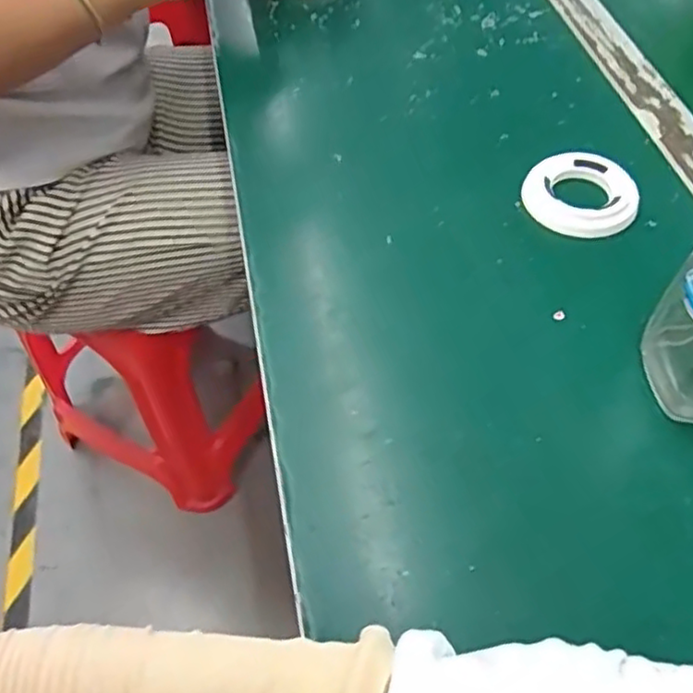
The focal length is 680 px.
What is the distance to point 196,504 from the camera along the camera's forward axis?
1.134 metres

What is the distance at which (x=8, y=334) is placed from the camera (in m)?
1.388

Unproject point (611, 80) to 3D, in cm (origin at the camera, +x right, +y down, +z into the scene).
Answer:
(21.1, -21.2, 54.1)

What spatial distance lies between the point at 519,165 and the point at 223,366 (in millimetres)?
932

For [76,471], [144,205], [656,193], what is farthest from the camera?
[76,471]

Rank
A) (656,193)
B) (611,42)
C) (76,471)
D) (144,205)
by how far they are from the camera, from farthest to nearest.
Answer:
(76,471)
(144,205)
(611,42)
(656,193)

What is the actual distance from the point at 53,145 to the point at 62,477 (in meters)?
0.711

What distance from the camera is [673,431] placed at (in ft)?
1.150

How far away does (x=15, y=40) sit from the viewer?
483 millimetres

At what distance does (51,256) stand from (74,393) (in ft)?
2.379

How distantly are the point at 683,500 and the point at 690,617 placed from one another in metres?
0.055

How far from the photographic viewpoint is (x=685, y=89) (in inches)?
50.40

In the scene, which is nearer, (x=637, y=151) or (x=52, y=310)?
(x=637, y=151)

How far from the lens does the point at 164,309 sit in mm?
763

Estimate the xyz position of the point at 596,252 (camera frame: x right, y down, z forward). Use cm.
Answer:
(15.8, -5.9, 42.9)

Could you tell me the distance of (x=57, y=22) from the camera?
0.496 metres

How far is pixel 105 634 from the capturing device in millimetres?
279

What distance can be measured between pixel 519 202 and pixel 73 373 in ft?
3.563

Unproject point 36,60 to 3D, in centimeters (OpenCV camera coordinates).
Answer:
(-23.5, -21.7, 51.4)

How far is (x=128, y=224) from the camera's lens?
0.676 metres

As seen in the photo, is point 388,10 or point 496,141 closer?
point 496,141

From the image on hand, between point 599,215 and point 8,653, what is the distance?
15.85 inches

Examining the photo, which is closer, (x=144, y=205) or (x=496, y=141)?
(x=496, y=141)
